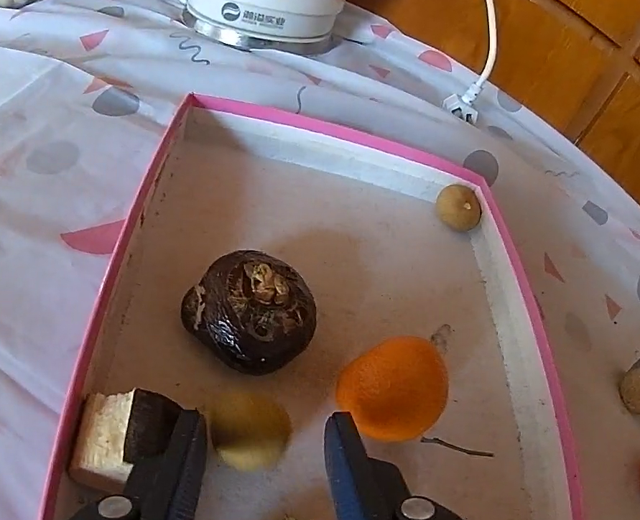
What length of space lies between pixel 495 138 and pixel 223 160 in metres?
0.30

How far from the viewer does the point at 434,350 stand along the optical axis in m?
0.15

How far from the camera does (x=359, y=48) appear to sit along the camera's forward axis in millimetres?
438

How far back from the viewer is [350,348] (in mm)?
181

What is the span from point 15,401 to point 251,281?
9.5cm

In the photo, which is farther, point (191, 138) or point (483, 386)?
point (191, 138)

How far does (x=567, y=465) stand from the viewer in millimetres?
149

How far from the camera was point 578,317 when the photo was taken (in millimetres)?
274

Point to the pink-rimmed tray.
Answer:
(529,281)

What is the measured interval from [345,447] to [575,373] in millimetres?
209

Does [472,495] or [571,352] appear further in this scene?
[571,352]

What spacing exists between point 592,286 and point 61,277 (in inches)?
14.42

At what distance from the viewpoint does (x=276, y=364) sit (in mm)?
150

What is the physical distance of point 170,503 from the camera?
69 mm

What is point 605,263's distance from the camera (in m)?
0.34

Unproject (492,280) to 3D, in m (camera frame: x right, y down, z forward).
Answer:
(0.097, 0.010, 0.235)

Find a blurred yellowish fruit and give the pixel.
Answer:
(251, 427)

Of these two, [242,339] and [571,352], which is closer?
[242,339]

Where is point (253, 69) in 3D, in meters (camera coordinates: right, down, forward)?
(-0.046, -0.144, 0.307)
